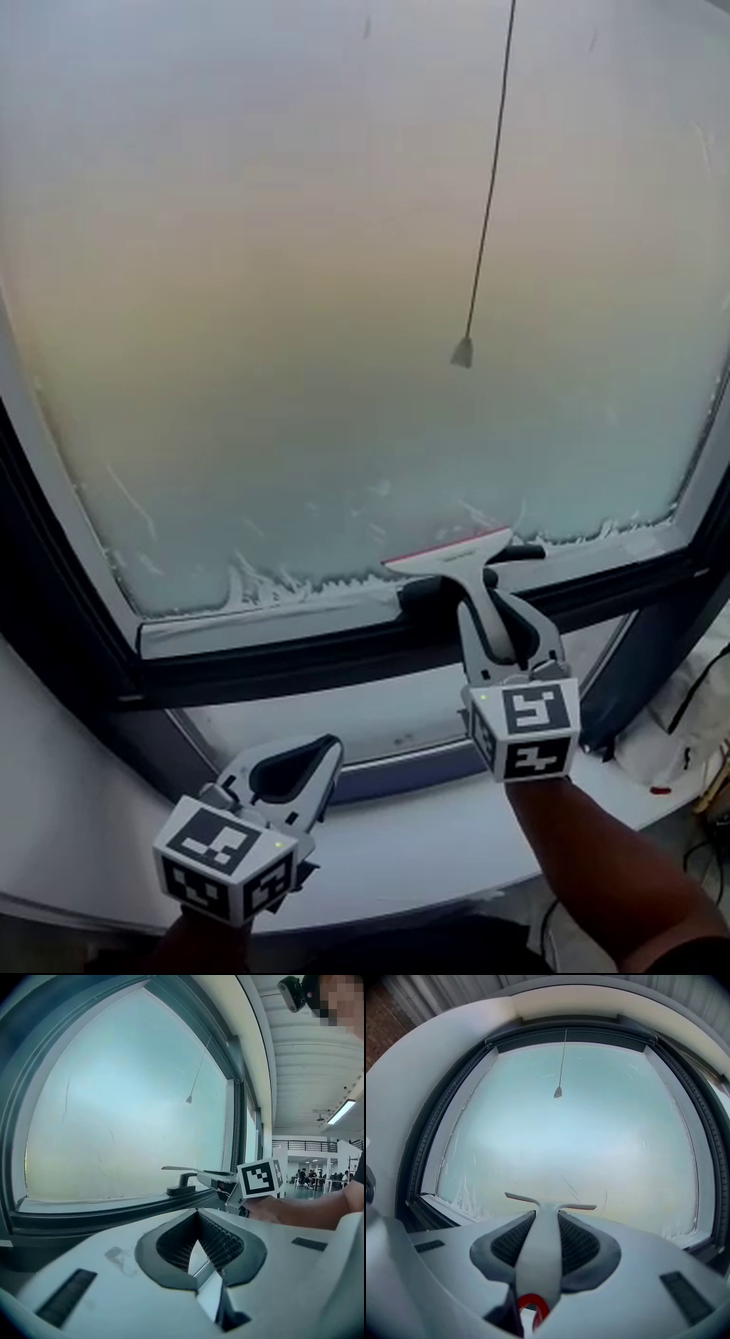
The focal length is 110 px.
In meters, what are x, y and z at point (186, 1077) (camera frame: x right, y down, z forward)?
(0.011, -0.319, 0.371)

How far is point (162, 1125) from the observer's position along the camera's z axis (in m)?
0.31

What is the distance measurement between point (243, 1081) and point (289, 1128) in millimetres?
3782

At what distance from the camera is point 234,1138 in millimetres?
621

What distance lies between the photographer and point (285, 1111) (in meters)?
1.89

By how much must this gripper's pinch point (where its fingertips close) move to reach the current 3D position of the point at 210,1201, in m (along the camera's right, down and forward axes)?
(0.090, 0.132, 0.299)

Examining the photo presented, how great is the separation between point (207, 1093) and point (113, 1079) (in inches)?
16.97

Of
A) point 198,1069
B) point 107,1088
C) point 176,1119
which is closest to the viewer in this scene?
point 107,1088

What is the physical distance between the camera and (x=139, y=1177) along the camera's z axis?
0.891 feet

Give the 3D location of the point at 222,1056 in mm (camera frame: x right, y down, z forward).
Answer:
(210, -568, 447)

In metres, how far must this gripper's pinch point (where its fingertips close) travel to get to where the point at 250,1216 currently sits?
0.17

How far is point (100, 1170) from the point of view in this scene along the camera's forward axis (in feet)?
0.68

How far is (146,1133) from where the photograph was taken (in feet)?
0.91

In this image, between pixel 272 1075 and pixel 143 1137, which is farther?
pixel 272 1075

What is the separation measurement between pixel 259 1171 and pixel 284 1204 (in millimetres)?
89

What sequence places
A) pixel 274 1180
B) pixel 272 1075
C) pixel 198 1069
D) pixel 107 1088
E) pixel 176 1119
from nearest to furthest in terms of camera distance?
1. pixel 274 1180
2. pixel 107 1088
3. pixel 176 1119
4. pixel 198 1069
5. pixel 272 1075

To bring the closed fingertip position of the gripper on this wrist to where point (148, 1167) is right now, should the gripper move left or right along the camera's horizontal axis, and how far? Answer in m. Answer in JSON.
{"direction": "left", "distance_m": 0.113}

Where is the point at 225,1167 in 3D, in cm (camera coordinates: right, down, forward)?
(26.9, 6.6, 63.8)

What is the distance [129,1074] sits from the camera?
0.23m

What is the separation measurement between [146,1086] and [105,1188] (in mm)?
277

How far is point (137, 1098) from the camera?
253mm

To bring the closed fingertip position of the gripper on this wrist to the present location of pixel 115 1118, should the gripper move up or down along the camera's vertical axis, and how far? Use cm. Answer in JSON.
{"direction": "up", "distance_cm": 13.9}

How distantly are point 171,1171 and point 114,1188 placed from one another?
0.570 feet

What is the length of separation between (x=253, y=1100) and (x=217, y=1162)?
1.98 meters

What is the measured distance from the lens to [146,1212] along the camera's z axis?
0.733 feet

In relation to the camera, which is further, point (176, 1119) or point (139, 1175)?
point (176, 1119)
